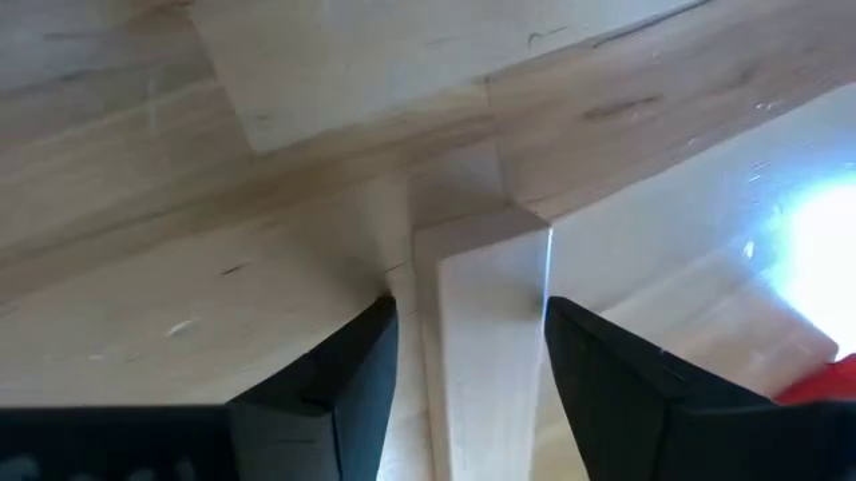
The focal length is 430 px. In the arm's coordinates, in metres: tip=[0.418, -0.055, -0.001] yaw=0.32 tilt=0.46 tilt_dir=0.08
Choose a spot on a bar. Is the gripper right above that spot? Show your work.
Bar: at (488, 333)
Spot straight below the gripper: (476, 316)
Gap right in the image ~ -0.001 m
Gap up in the image ~ 0.000 m
Image right, in the arm's axes = (cos(yaw), sin(yaw)) = (cos(0.32), sin(0.32)) = (0.949, 0.315)
Image up, in the arm's axes = (-sin(yaw), cos(yaw)) = (-0.315, 0.949)
Move = gap right * image right + gap up * image up = -0.001 * (0.949, 0.315) + 0.000 * (-0.315, 0.949) = (-0.001, 0.000) m
New position = tip + move = (0.418, -0.055) + (-0.001, 0.000) = (0.417, -0.055) m
Length of the move = sqrt((-0.001)**2 + 0.000**2) = 0.001 m
Lined up (within 0.02 m)? 0.001 < 0.02, so yes
